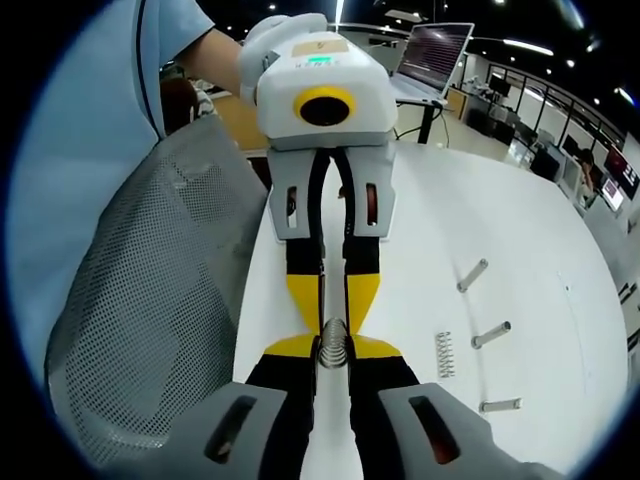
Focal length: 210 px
[request] Tell me the distance from the viewpoint to the point at (361, 79).
[reply] 6.6 centimetres.
[request] Of the point at (471, 137) and the point at (353, 293), which lies nearer to the camera?
[reply] The point at (353, 293).
[request] Please tell me whether the point at (496, 331) or the point at (171, 242) is farther from the camera.
[reply] The point at (171, 242).
[request] How much distance separates the camera from the point at (244, 334)?
[reply] 19.7 centimetres.
[request] the depth at the point at (199, 297)?
[reply] 20.0 centimetres.
